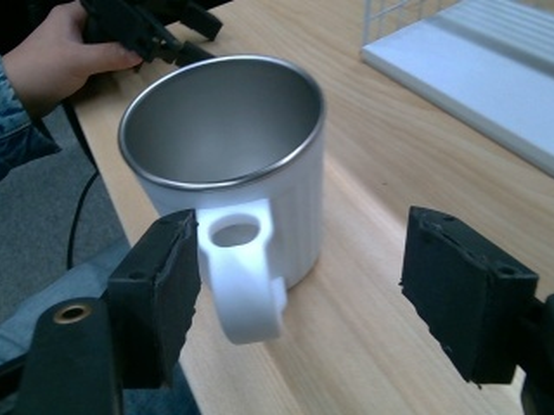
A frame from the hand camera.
The spot at 196,51 is farther from the camera than the spot at 419,362 by 14.3 cm.
The camera sees the spot at 52,239 at a depth of 106.0 cm.
Seen from the camera, the spot at 300,324 lies at a depth of 20.0 cm.
In this photo, of the spot at 425,172 and the spot at 343,367, the one closer to the camera is the spot at 343,367.
The vector from the spot at 343,367 to the spot at 196,51 has a length of 27.8 cm.
